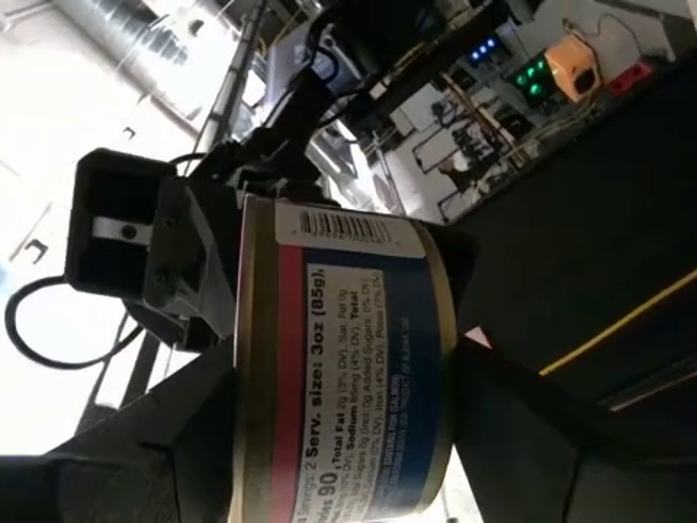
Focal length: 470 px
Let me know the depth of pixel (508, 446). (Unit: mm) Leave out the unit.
80
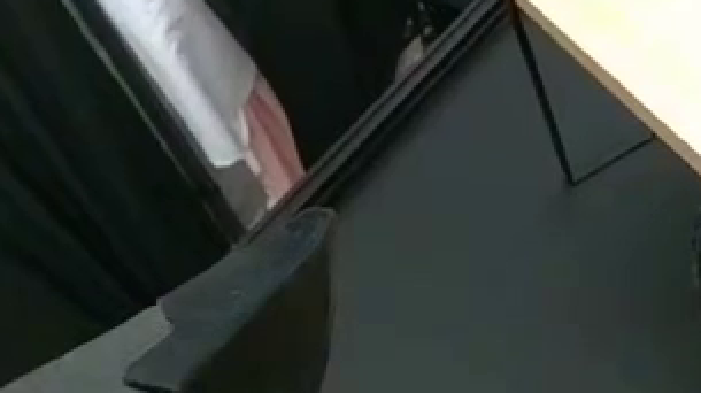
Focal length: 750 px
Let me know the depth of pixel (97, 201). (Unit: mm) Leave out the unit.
1388
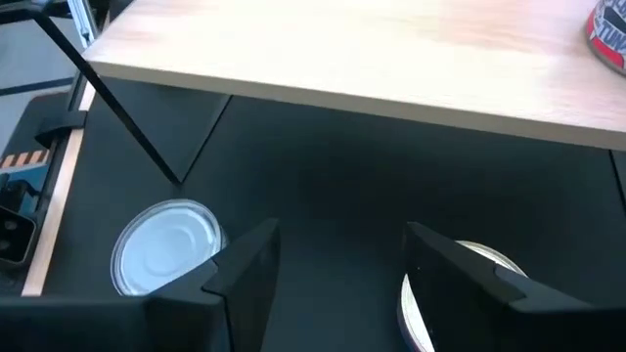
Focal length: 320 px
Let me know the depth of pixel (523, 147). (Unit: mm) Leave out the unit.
310
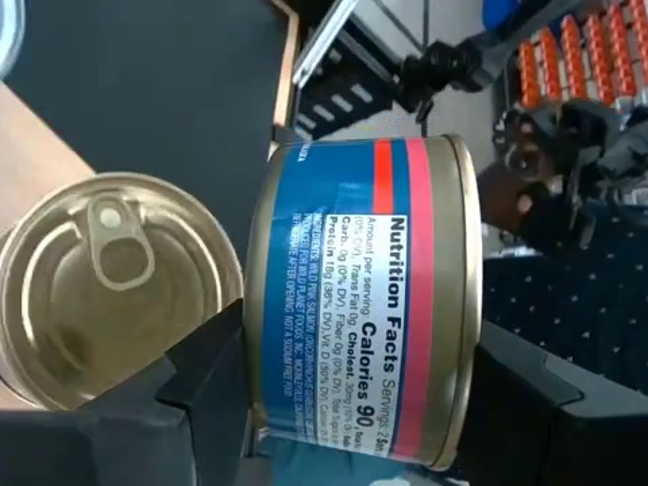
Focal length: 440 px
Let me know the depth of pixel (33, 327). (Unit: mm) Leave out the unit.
121
